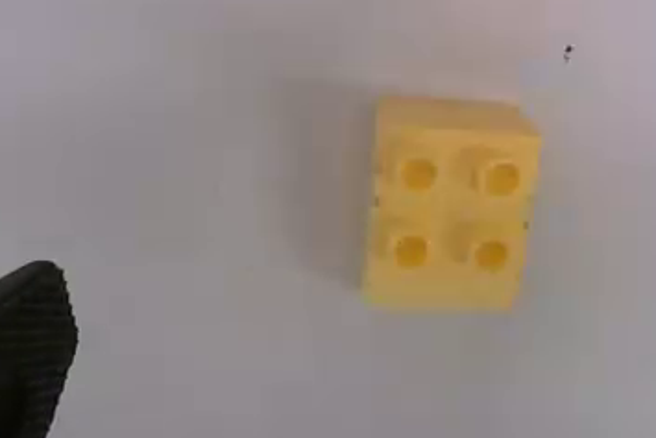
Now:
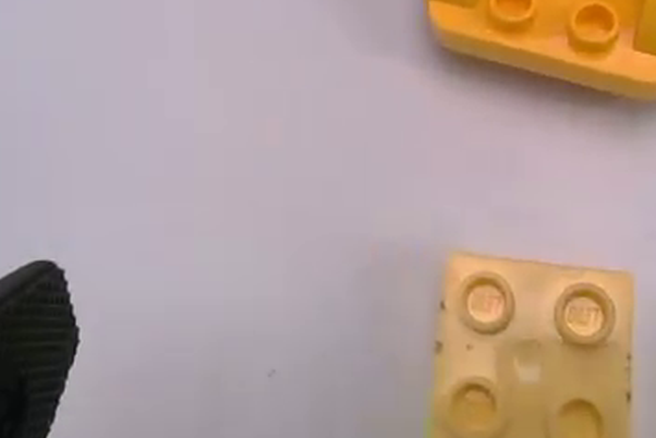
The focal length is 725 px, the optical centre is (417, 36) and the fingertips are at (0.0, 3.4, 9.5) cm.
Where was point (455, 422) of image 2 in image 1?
[393, 253]
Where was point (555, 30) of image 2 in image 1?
out of view
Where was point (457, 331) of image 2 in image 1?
[393, 188]
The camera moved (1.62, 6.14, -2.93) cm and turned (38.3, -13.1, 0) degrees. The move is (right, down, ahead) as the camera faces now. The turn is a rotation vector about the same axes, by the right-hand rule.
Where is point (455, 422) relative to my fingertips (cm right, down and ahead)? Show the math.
In image 1: (393, 253)
Lens distortion: small
Without the rotation = (393, 253) rotated by (-38.3, 13.1, 0) degrees = (611, 1094)
Shift in y = 1094 - 422 = 672 px
Pixels from centre = 1094 - 36 = 1058 px
Depth = (focal length * move down - pixels from centre * move ahead) / shift = (725 * 6.14 - 1058 * (-2.93)) / 672 = (4451.5 - (-3099.94)) / 672 = 7551.44 / 672 = 11.2 cm
Right of the camera = (x - centre x) * depth / focal length = (455 - 417) * 11.2 / 725 = 0.6 cm
Down from the camera = (y - centre y) * depth / focal length = (422 - 36) * 11.2 / 725 = 6.0 cm
Offset = (right, down, depth) - fingertips = (0.6, 6.0, 11.2) - (0.0, 3.4, 9.5) = (0.6, 2.6, 1.7) cm
Between the fingers? no
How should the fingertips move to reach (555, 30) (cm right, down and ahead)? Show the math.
In image 1: out of view, so can't triangulate
Depth ~ 14.2 cm
Right of the camera = (x - centre x) * depth / focal length = (555 - 417) * 14.2 / 725 = 2.7 cm
Down from the camera = (y - centre y) * depth / focal length = (30 - 36) * 14.2 / 725 = -0.1 cm
Offset = (right, down, depth) - fingertips = (2.7, -0.1, 14.2) - (0.0, 3.4, 9.5) = (2.7, -3.5, 4.7) cm
Between the fingers? no
